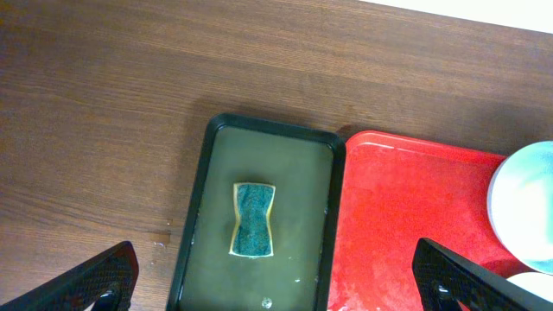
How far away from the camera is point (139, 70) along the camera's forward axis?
1.370 ft

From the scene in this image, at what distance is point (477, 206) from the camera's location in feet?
1.36

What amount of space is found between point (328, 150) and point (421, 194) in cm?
15.1

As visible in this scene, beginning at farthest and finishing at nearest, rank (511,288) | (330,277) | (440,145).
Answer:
(440,145), (330,277), (511,288)

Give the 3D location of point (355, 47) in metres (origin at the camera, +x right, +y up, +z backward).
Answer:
(0.127, 0.177, -0.456)

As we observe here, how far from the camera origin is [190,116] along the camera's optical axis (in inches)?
16.12

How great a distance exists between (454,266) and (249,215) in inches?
11.67

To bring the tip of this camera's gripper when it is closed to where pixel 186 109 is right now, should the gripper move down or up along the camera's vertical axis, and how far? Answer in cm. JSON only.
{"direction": "up", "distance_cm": 10.3}

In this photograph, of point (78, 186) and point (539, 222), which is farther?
point (539, 222)

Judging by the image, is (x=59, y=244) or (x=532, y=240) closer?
(x=59, y=244)

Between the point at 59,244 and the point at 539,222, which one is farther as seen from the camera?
the point at 539,222

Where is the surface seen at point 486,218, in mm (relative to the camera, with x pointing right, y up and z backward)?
(308, -93, -411)

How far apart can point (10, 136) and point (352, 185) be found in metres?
0.48

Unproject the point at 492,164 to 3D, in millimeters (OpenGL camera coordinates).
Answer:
(328, -13, -425)

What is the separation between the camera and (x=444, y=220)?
405 millimetres

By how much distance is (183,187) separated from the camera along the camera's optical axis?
388 mm

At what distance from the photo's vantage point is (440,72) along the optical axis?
0.46 m

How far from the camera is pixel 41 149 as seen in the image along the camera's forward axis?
38.2cm

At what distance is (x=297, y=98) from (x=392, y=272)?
0.931 ft

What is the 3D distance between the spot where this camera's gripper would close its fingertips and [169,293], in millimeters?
298

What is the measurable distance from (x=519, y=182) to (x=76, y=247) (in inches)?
24.72

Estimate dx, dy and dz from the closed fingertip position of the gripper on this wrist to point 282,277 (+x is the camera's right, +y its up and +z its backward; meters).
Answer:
(0.007, -0.127, -0.274)

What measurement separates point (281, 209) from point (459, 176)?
0.28 metres

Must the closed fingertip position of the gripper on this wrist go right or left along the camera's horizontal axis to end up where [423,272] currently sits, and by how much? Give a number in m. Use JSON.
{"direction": "right", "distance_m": 0.048}

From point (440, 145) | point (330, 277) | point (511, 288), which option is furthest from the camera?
point (440, 145)

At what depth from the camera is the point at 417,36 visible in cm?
47.1

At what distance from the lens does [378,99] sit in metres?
0.44
